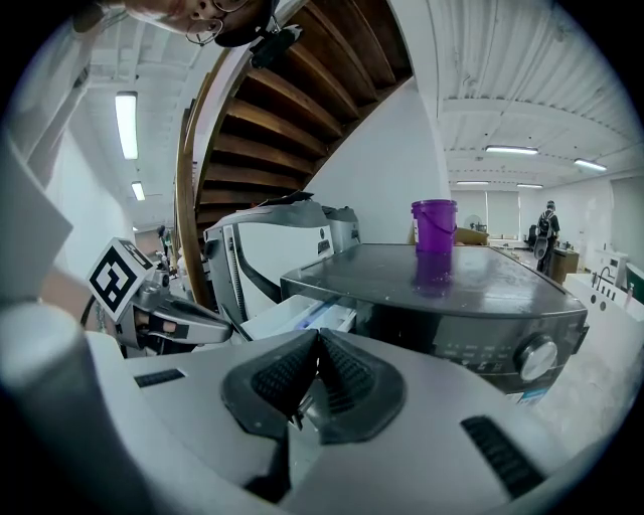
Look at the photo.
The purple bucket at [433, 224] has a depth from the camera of 43.6 cm.
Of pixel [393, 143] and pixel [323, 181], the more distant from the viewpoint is pixel [323, 181].
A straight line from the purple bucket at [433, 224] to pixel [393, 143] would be 136.0 cm long.
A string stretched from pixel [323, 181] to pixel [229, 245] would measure 147.2 cm.
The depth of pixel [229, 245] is 64.0 cm.
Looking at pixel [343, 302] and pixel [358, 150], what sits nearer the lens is pixel [343, 302].
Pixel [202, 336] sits 14.3 cm from the camera.
